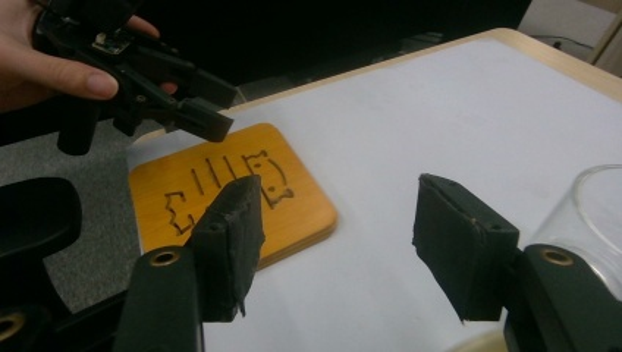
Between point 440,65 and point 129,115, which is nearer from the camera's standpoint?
point 129,115

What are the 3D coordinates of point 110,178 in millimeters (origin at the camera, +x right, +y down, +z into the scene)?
(-726, 6, 1150)

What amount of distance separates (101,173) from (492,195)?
4.214 feet

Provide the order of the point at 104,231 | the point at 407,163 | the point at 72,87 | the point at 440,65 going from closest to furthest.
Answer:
the point at 72,87 < the point at 407,163 < the point at 440,65 < the point at 104,231

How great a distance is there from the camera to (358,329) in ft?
0.665

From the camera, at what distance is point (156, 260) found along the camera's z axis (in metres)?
0.066

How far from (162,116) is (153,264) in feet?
0.619

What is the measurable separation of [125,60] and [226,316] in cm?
23.8

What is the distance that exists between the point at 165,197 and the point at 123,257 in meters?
0.819

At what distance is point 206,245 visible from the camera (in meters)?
0.068

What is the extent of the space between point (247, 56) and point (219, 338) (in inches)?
32.23

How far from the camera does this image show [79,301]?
84.3 centimetres

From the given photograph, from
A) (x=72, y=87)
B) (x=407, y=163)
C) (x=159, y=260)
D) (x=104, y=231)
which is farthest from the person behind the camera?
(x=104, y=231)

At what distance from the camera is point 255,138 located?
31.1 cm

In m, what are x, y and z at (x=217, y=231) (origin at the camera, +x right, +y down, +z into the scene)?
(-0.020, 0.012, 0.068)

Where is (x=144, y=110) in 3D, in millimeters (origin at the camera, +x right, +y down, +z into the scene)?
(-114, -45, 218)

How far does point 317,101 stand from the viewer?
1.206ft

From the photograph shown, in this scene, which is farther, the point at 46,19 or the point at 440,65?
the point at 440,65

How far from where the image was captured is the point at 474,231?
0.230ft

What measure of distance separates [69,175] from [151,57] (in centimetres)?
117.8

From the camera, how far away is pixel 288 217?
250 millimetres

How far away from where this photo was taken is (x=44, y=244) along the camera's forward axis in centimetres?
27.3

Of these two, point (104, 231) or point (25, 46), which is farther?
point (104, 231)
